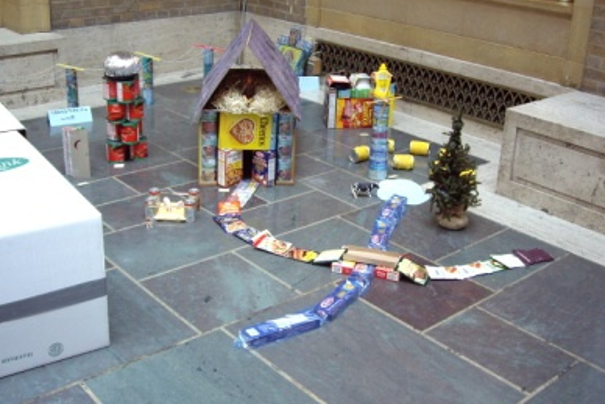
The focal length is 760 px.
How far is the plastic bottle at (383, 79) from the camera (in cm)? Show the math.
Edge pixels: (382, 62), (382, 99)
Physical size ≈ 33.0 cm
Size in pixels = 99 - 62 = 37 px
Distance from the camera = focal length · physical size / size in pixels = 760 · 33.0 / 37 = 677.8 cm
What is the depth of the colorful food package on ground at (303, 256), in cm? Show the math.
Edge pixels: (289, 253), (316, 258)
Physical size ≈ 16.9 cm
Size in pixels = √((316 - 289)² + (258 - 253)²) = 27 px
Distance from the camera = focal length · physical size / size in pixels = 760 · 16.9 / 27 = 475.7 cm
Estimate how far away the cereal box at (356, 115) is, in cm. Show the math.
Edge pixels: (335, 113), (372, 113)
Physical size ≈ 35.3 cm
Size in pixels = 372 - 335 = 37 px
Distance from the camera = focal length · physical size / size in pixels = 760 · 35.3 / 37 = 725.1 cm
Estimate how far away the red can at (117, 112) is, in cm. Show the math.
Edge pixels: (116, 101), (116, 121)
Physical size ≈ 15.8 cm
Size in pixels = 121 - 101 = 20 px
Distance from the camera = focal length · physical size / size in pixels = 760 · 15.8 / 20 = 600.4 cm
